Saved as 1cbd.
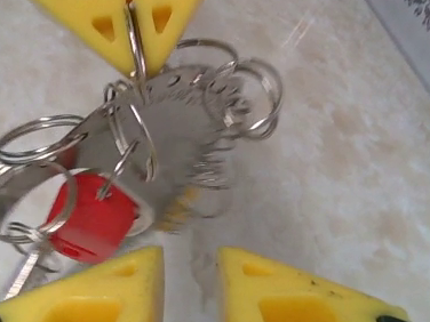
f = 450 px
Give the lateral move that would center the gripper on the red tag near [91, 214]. left by 29 mm
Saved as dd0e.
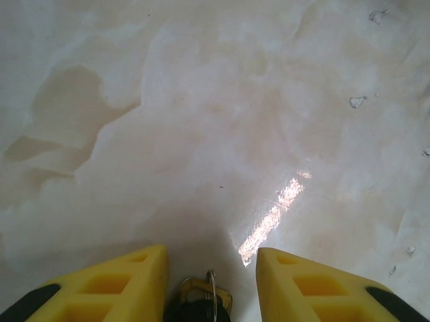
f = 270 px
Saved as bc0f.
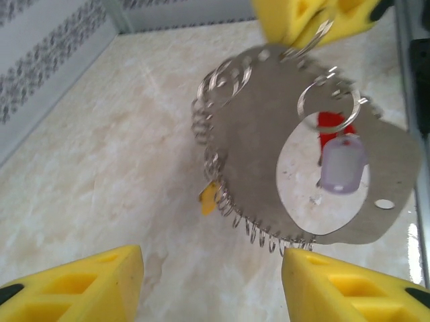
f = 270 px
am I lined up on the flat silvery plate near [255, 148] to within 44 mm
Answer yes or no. yes
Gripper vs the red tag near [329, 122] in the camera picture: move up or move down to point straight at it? up
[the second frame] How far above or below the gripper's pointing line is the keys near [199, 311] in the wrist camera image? down by 15 mm
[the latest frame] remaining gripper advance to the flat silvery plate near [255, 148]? about 51 mm
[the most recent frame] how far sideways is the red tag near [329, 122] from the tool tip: right by 53 mm
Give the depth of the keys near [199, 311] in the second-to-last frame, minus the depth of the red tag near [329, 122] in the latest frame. -28 mm
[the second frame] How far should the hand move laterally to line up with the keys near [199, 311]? left by 4 mm
